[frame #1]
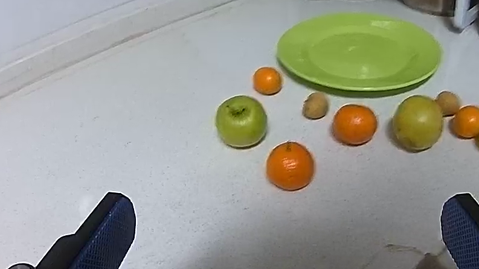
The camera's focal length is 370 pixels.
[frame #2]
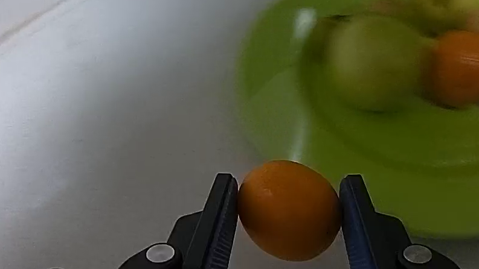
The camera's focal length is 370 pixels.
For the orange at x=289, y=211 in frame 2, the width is 0.035 metres.
